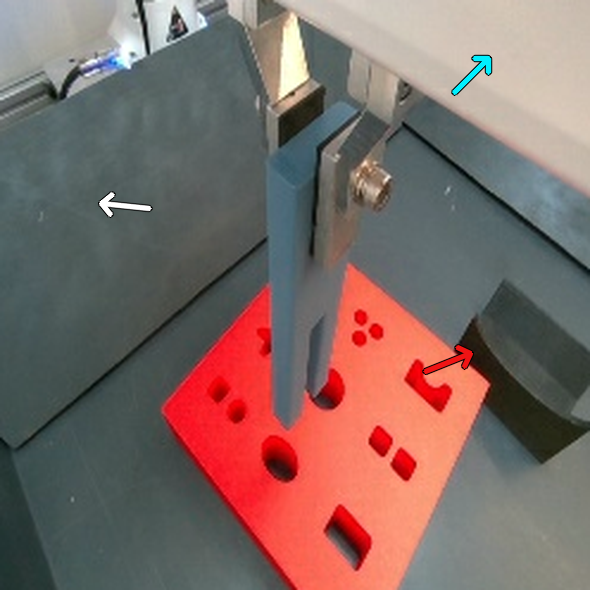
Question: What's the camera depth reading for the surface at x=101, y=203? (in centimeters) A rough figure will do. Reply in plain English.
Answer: The camera is separated from the surface at x=101, y=203 by 38 centimetres.

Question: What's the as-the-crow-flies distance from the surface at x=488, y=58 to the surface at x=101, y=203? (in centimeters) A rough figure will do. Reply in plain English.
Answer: distance from the surface at x=488, y=58 to the surface at x=101, y=203 is roughly 39 centimetres

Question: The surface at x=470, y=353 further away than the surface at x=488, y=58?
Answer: Yes

